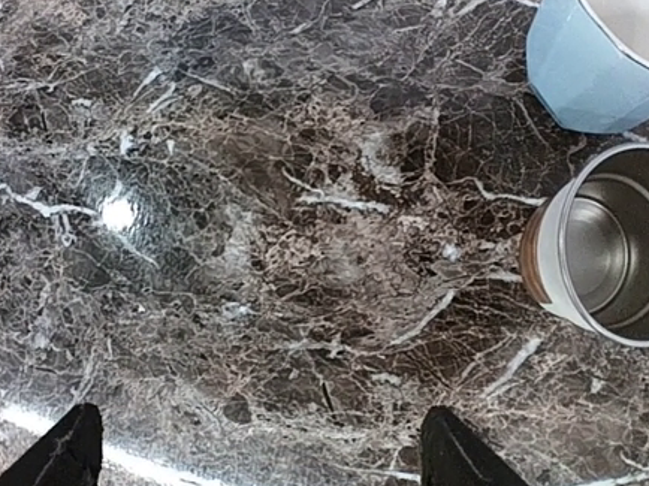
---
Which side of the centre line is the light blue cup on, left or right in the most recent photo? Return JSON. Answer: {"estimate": "right"}
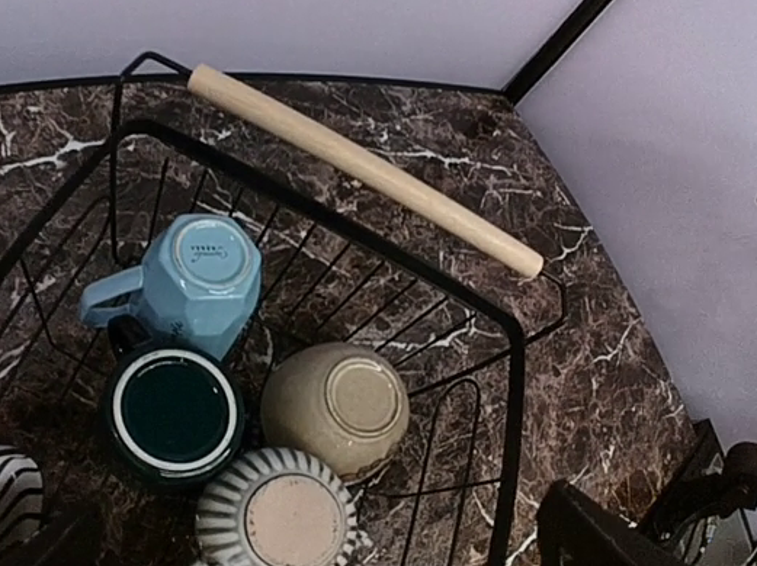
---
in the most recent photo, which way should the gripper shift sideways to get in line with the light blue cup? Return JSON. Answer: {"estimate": "left"}
